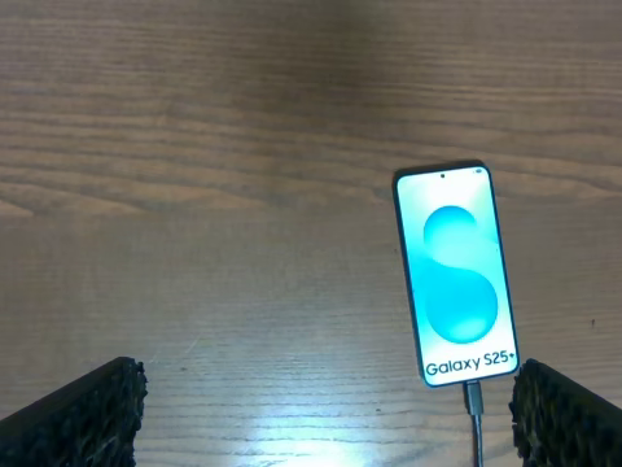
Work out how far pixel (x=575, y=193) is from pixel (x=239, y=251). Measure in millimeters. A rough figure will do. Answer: 267 mm
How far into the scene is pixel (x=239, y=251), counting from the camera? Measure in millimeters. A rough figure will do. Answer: 306 mm
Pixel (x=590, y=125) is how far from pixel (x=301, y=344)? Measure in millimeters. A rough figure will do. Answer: 289 mm
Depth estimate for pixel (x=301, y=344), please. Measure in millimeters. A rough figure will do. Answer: 305 mm
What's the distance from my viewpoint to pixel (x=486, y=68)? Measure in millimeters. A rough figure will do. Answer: 326 mm
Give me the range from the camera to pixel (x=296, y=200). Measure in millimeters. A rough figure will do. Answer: 311 mm
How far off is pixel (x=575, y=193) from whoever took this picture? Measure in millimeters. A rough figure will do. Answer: 324 mm
